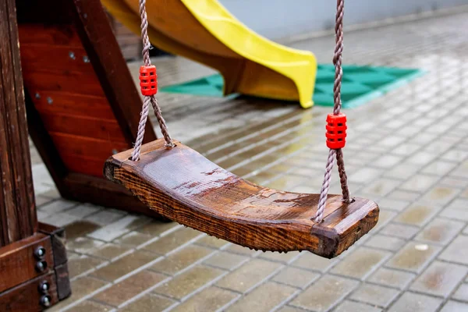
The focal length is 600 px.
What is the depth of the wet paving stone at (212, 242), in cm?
339.5
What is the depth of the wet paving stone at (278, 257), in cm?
320.5
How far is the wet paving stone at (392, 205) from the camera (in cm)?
380.1
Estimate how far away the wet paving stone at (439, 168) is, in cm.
444.1
